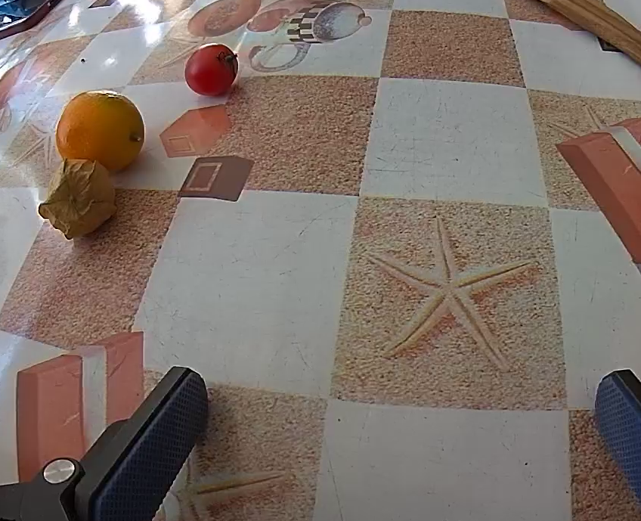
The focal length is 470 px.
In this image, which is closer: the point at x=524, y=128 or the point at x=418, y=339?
The point at x=418, y=339
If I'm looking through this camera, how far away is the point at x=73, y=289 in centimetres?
About 14.4 centimeters
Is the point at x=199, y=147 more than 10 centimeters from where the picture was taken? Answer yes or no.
Yes
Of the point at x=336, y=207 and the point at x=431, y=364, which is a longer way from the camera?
The point at x=336, y=207
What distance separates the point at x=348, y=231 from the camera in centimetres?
About 14.2 centimeters
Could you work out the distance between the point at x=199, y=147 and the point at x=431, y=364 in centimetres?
About 11.9 centimeters
